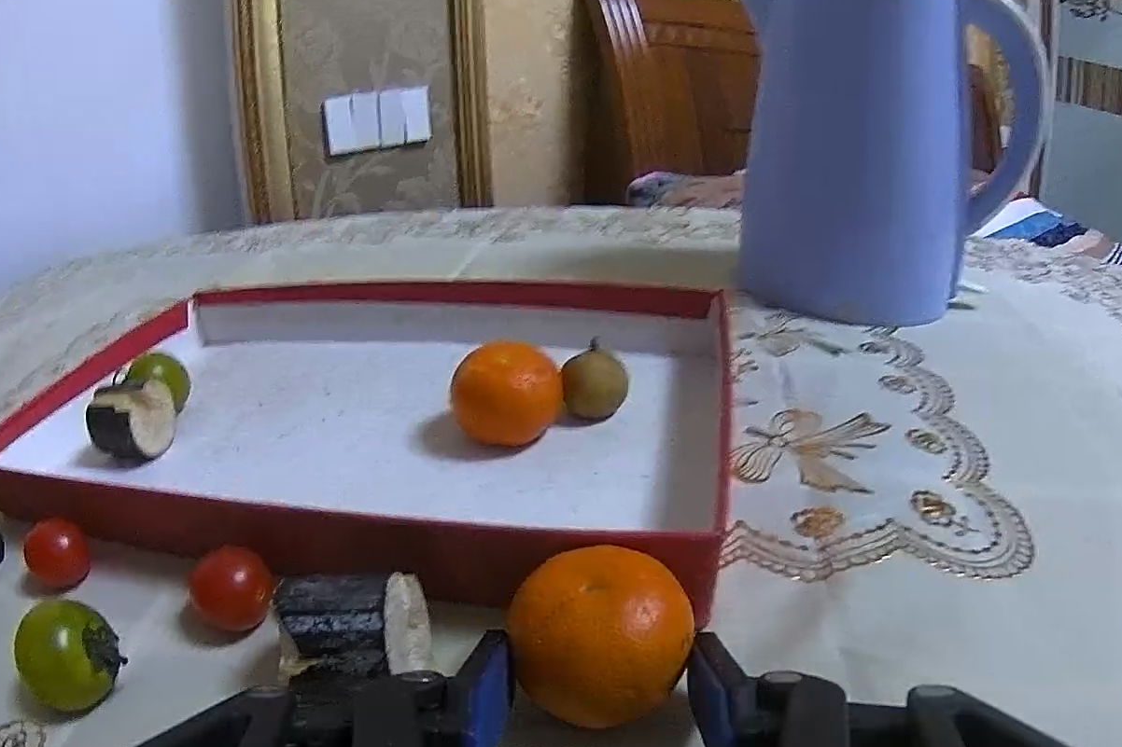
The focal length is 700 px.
Not the length, the width: how wide is the small brownish fruit at (597, 383)? 0.029 m
Grasp planning: width of the orange at (602, 619)? 0.037 m
Tell me the distance from the camera to the orange at (602, 619). 0.130 m
Tell me how far into the scene the embroidered cream cloth at (991, 502) sits, measured from the camera. 0.239 m
what is distance of the tray at (317, 451) to the camera 0.274 m
